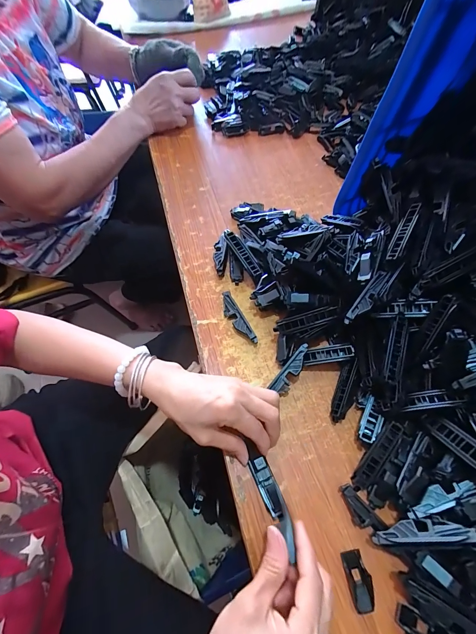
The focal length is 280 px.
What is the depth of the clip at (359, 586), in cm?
25.3
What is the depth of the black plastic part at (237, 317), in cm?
36.7
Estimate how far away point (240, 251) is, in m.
0.384
